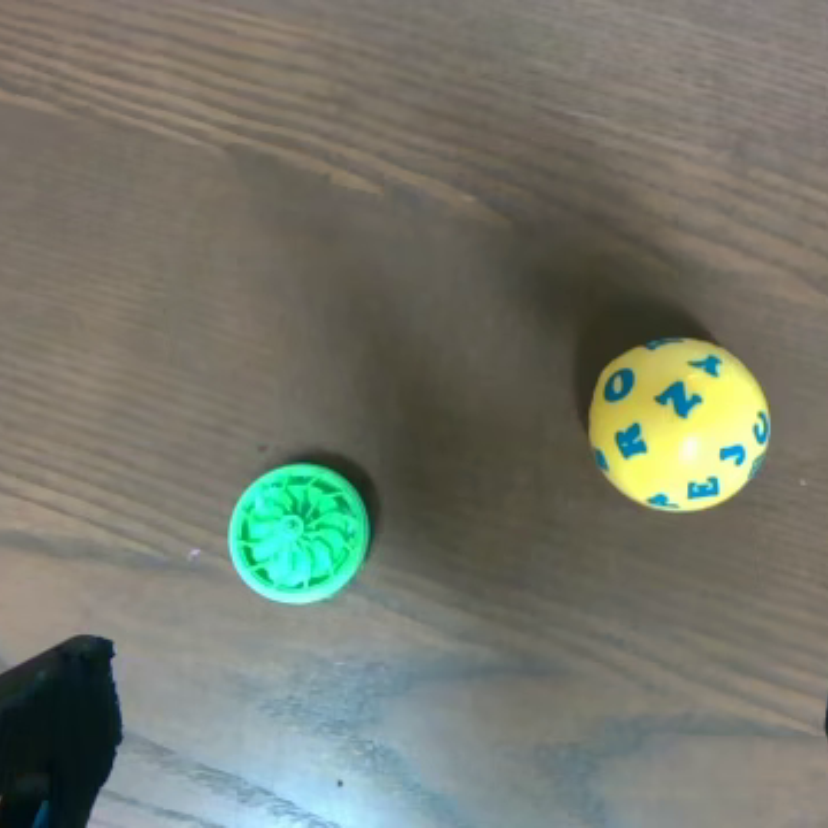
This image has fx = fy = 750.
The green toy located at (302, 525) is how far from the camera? 27.6 cm
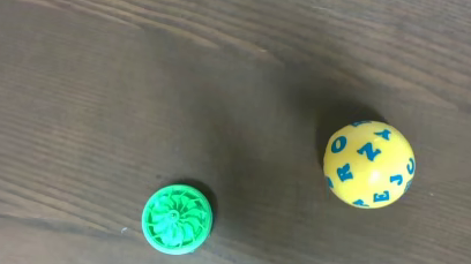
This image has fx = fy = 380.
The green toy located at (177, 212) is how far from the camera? 27.6 cm
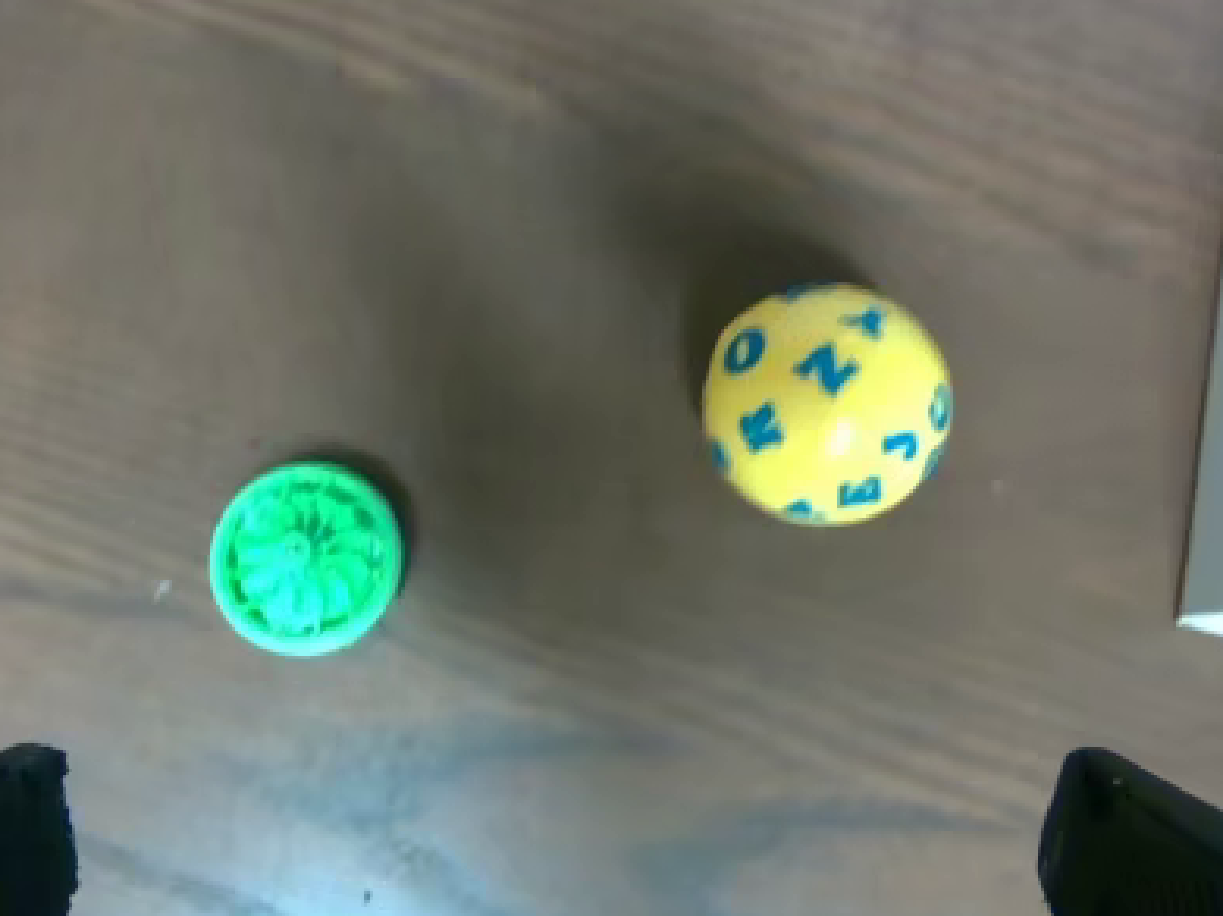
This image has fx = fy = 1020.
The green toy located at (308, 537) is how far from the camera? 27.7 cm
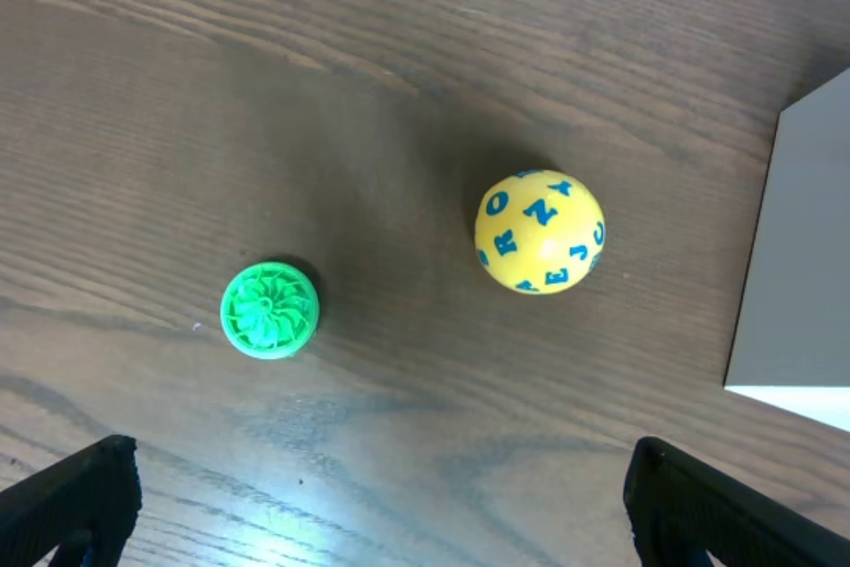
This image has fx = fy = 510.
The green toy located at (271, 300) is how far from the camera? 26.9 cm
